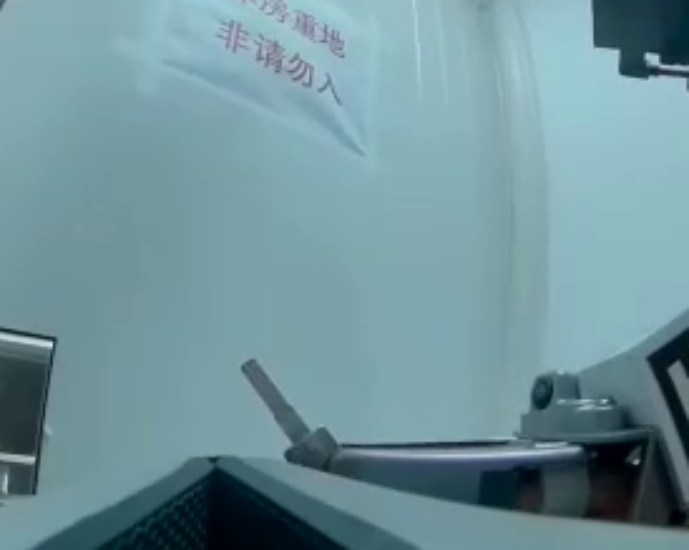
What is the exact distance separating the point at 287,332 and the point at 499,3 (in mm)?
988

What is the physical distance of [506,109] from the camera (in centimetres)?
83.9

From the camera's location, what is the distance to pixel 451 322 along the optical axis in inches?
24.55

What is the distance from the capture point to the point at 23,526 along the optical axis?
50mm

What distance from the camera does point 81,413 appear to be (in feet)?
0.829

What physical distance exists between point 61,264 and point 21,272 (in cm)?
3.4

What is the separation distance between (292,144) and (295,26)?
0.170m

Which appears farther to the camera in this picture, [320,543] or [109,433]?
[109,433]

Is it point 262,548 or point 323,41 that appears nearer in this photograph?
point 262,548

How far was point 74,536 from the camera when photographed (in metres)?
0.052

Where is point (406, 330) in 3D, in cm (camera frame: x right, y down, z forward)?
(8.5, 7.5, 54.4)

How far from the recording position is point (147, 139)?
30.5cm

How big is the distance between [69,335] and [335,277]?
0.977ft

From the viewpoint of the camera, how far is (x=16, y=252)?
22.1 centimetres

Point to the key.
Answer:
[270, 398]

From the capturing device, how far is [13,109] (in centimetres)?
21.9

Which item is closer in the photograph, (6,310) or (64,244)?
(6,310)

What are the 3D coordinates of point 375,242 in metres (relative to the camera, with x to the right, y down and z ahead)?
(0.041, -0.042, 0.508)
